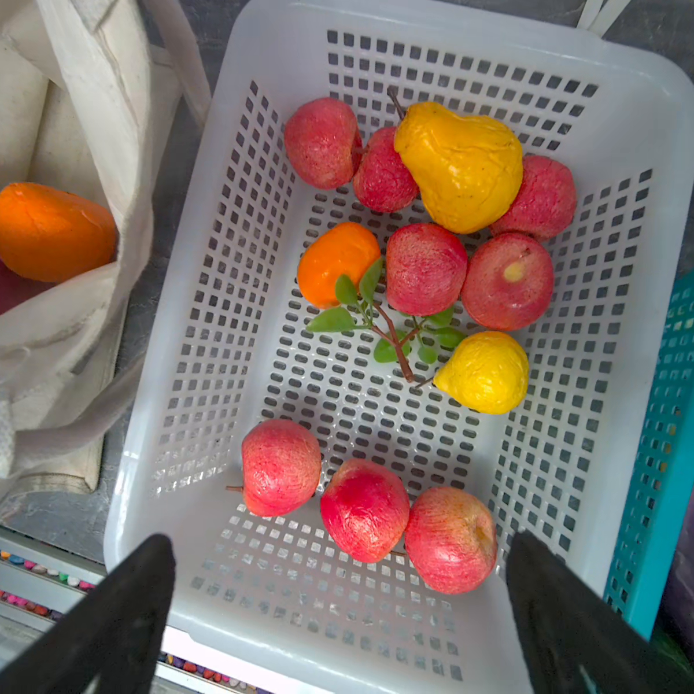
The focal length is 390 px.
- When listing objects in order starting from the image's right edge, does the orange seen at (x=54, y=229) come before or after the gripper?
- after
- If this photo were cropped to just its right half, would most of the orange seen at (x=54, y=229) survive the crop?
- no
- If the camera panned left, would the yellow lemon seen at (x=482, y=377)'s distance from the centre of the view grow?
- yes
- If you stood in front of the camera looking at it, would the yellow lemon be on your right?
- no
